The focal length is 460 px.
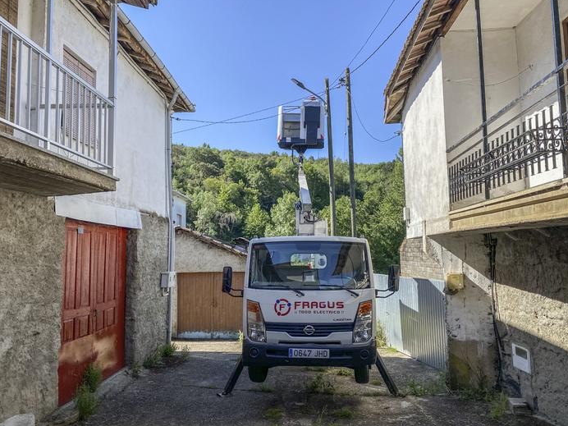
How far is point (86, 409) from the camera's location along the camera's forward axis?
5908 millimetres

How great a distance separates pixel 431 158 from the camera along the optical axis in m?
8.40

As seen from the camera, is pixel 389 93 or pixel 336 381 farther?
pixel 389 93

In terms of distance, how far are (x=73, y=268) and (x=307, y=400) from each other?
3.92 metres

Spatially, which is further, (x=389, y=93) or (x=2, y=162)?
(x=389, y=93)

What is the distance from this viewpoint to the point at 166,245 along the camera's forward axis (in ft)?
33.4

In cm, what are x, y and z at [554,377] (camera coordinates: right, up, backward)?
(333, -203, -558)

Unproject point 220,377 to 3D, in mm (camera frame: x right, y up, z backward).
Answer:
(-1131, -2923, -8151)

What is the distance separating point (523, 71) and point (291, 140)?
19.9ft

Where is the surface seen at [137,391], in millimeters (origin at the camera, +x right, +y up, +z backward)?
(-2315, -2816, -7255)

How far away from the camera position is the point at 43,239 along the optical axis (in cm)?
567

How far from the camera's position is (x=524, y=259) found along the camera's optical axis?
6.25 meters

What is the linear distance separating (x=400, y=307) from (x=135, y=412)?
7206mm

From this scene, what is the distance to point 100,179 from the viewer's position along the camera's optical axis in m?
5.38

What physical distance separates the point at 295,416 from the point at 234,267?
950cm

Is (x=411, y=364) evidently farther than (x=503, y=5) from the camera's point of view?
Yes

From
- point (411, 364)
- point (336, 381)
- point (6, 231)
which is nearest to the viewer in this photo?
point (6, 231)

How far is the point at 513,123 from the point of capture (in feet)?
27.1

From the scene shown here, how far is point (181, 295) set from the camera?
49.7 ft

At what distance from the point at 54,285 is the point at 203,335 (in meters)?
9.60

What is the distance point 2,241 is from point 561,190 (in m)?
5.64

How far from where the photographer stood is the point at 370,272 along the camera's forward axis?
264 inches

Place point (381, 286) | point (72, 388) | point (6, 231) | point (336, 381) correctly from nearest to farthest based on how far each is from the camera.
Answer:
point (6, 231)
point (72, 388)
point (336, 381)
point (381, 286)
